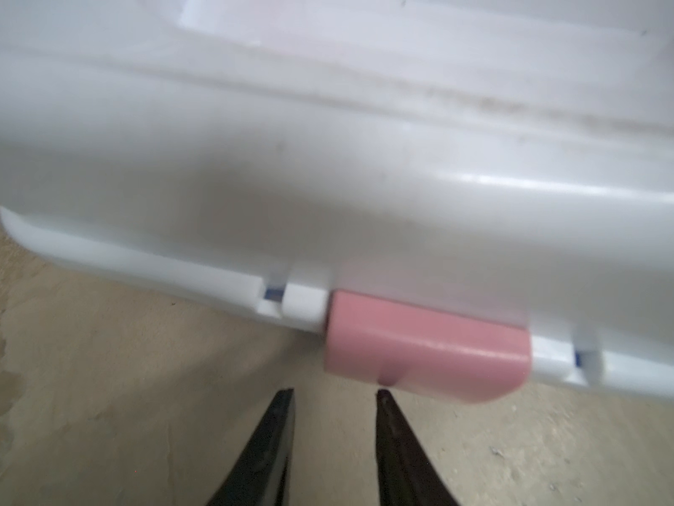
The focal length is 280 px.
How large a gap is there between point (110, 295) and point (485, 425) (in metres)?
0.20

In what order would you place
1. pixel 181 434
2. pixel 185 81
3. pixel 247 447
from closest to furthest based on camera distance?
pixel 185 81
pixel 247 447
pixel 181 434

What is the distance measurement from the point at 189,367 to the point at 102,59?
0.14m

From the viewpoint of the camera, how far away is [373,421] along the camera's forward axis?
13.7 cm

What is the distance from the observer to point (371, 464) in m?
0.13

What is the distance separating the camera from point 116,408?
0.14 metres

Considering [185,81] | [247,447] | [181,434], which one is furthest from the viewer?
[181,434]

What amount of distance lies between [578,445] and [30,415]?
258mm

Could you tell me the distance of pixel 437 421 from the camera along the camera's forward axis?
0.14 m

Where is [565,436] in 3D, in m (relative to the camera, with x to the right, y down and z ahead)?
(0.107, 0.080, 0.137)

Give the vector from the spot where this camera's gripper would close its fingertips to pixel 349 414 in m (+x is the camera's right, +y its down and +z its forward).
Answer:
(0.008, 0.024, 0.042)

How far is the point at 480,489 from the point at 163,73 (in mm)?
175

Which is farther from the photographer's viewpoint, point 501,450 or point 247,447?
point 501,450

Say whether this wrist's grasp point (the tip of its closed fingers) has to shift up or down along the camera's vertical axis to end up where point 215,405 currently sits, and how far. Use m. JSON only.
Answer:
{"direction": "down", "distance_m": 0.020}

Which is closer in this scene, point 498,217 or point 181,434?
point 498,217

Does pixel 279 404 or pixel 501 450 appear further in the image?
pixel 501 450

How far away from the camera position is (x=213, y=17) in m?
0.06

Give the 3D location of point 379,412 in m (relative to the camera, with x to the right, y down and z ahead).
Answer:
(0.013, 0.046, 0.089)

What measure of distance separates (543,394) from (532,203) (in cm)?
14.5

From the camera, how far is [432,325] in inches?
2.42

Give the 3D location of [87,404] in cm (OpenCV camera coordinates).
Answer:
(-12.0, 6.8, 13.6)

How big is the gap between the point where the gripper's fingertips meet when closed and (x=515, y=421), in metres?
0.10

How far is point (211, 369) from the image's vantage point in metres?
0.14

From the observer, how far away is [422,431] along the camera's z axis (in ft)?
0.45

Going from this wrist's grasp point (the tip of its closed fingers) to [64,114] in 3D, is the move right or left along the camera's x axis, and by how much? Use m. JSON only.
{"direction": "left", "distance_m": 0.041}

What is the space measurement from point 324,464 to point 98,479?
100 mm

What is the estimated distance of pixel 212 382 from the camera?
141mm
